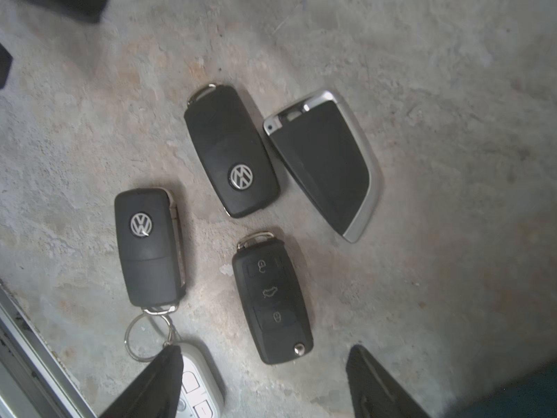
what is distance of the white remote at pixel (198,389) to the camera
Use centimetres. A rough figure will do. Maybe 14 centimetres.
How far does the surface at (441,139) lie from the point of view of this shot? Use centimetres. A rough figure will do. It's 15 centimetres away.
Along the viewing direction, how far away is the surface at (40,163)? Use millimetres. The surface at (40,163) sits about 144 millimetres away.
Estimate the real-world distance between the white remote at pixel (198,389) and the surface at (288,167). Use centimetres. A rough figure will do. ~14 centimetres
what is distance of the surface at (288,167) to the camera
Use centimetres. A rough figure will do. The surface at (288,167) sits about 13 centimetres away.
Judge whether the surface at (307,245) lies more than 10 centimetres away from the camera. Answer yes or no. yes
